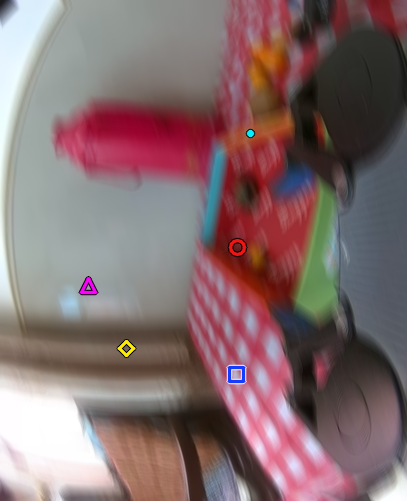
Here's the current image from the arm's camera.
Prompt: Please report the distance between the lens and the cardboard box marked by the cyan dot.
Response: 242 millimetres

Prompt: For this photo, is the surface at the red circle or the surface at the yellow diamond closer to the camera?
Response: the surface at the red circle

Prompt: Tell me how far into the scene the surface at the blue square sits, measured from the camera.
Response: 349 millimetres

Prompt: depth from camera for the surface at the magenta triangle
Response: 568 millimetres

